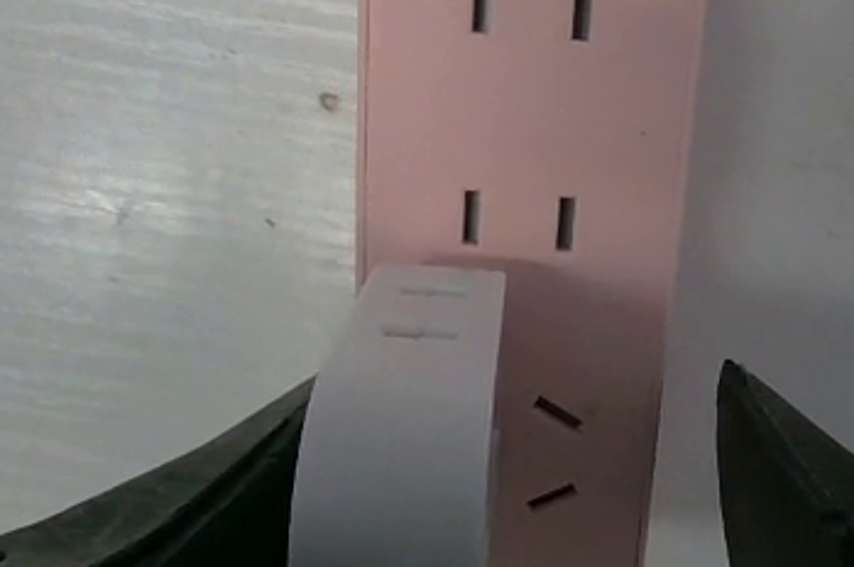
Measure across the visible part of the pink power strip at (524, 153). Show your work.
Physical span ≈ 4.2 cm
Endpoints: (364, 147), (686, 160)
Span in the image = √((686 − 364)² + (160 − 147)²) = 322 px
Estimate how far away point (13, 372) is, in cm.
16.9
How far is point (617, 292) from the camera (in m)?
0.131
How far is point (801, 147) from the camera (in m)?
0.154
